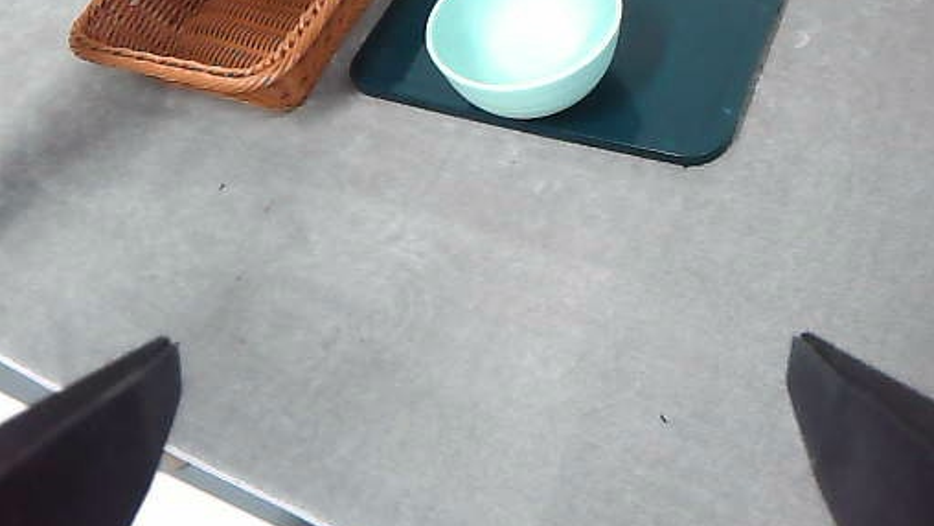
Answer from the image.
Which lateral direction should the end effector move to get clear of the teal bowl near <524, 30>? Left
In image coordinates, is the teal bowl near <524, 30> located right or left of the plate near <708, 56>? Left
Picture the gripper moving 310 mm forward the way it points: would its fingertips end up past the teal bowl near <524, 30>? Nope
